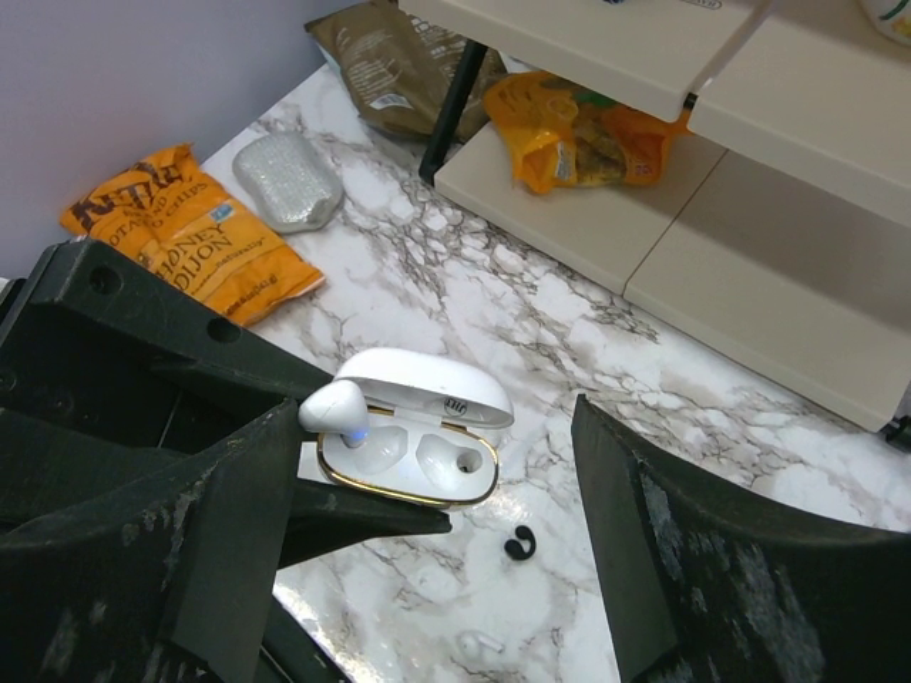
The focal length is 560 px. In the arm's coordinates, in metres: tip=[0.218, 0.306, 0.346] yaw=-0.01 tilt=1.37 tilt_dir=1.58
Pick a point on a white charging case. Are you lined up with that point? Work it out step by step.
White charging case: at (419, 456)
Where the gripper would land, going straight down: (445, 441)
Error right in the picture ≈ -0.007 m
Error up in the picture ≈ -0.004 m
Picture right, in the arm's axes = (cos(yaw), sin(yaw)) = (cos(-0.01), sin(-0.01)) = (1.000, -0.010)
Picture up, in the arm's axes = (-sin(yaw), cos(yaw)) = (0.010, 1.000)
Move = error right · picture right + error up · picture up = -0.007 · (1.000, -0.010) + (-0.004) · (0.010, 1.000) = (-0.007, -0.004) m
New position = tip + move = (0.218, 0.306) + (-0.007, -0.004) = (0.211, 0.302) m
Distance to move = √((-0.007)² + (-0.004)²) = 0.008 m
Lined up (within 0.02 m)? 0.008 < 0.02, so yes
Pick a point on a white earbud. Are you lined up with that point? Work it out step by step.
White earbud: at (336, 409)
Where the gripper would land, going straight down: (445, 441)
Error right in the picture ≈ -0.026 m
Error up in the picture ≈ 0.003 m
Picture right, in the arm's axes = (cos(yaw), sin(yaw)) = (cos(-0.01), sin(-0.01)) = (1.000, -0.010)
Picture up, in the arm's axes = (-sin(yaw), cos(yaw)) = (0.010, 1.000)
Move = error right · picture right + error up · picture up = -0.026 · (1.000, -0.010) + 0.003 · (0.010, 1.000) = (-0.026, 0.003) m
New position = tip + move = (0.218, 0.306) + (-0.026, 0.003) = (0.192, 0.309) m
Distance to move = √((-0.026)² + 0.003²) = 0.026 m
Lined up (within 0.02 m)? 0.026 ≥ 0.02, so no
